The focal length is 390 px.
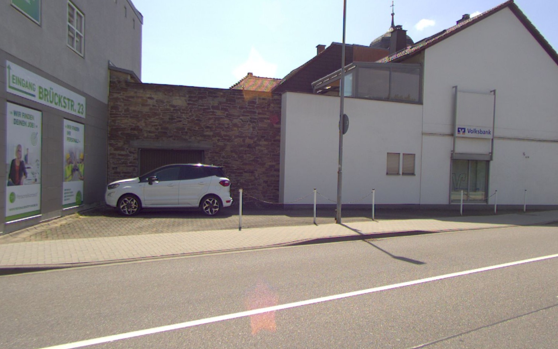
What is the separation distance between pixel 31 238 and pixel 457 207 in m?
14.5

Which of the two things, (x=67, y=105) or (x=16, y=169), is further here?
(x=67, y=105)

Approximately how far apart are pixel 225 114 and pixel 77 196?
20.2ft

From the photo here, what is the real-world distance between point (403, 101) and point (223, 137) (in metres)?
8.12

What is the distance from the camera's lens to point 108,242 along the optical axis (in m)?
7.85

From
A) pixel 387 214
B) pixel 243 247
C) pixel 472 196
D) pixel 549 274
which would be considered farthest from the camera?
pixel 472 196

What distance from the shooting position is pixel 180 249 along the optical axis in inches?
295

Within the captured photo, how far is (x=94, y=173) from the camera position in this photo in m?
13.7

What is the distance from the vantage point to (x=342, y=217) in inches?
514

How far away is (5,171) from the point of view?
8252mm

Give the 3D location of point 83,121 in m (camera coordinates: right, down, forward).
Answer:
(-6.22, -1.60, 12.51)

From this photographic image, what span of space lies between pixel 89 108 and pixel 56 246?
23.3 ft

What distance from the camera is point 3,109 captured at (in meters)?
8.10

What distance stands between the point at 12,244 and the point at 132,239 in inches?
83.2

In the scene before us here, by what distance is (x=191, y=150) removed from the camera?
1552 cm

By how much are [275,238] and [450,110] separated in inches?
517

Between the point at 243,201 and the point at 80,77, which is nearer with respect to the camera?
the point at 80,77

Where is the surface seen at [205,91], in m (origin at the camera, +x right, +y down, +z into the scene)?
(-2.86, -3.11, 15.40)

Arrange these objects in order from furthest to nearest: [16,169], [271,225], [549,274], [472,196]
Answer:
[472,196]
[271,225]
[16,169]
[549,274]

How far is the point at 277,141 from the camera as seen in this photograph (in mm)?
16245

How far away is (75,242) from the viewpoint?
7614mm

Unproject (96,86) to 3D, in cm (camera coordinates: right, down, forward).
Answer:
(-632, -294, 1362)
